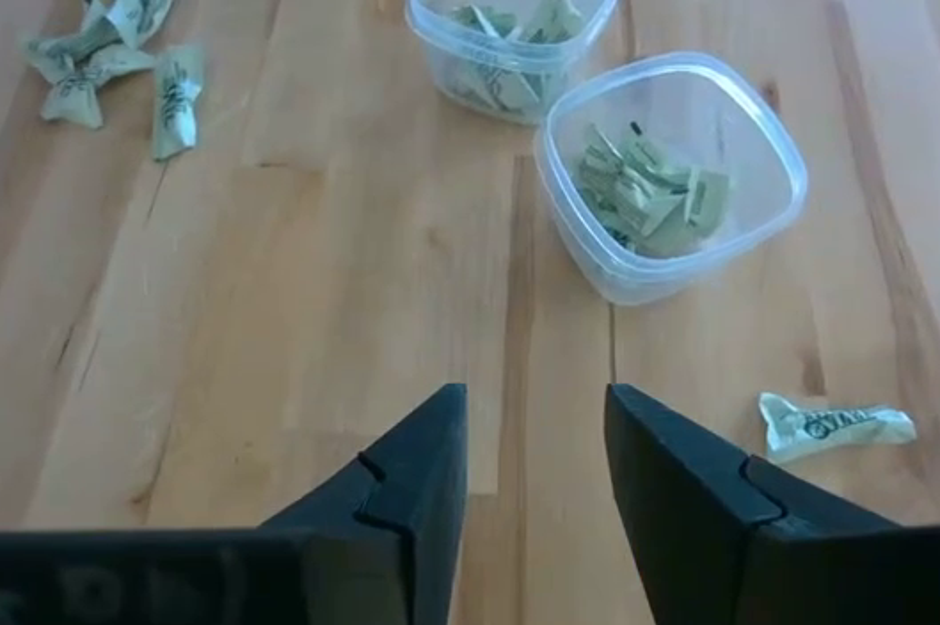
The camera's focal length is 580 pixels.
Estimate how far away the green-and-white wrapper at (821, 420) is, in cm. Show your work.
Actual size ≈ 4.8 cm
Opposite edges: (768, 428), (892, 410)
Size in the image = √((892 − 768)² + (428 − 410)²) = 125 px
Depth = focal length × actual size ÷ size in the image = 580 × 4.8 ÷ 125 = 22.3 cm
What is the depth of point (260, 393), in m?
0.234
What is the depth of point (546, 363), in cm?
23.8
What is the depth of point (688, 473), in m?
0.073
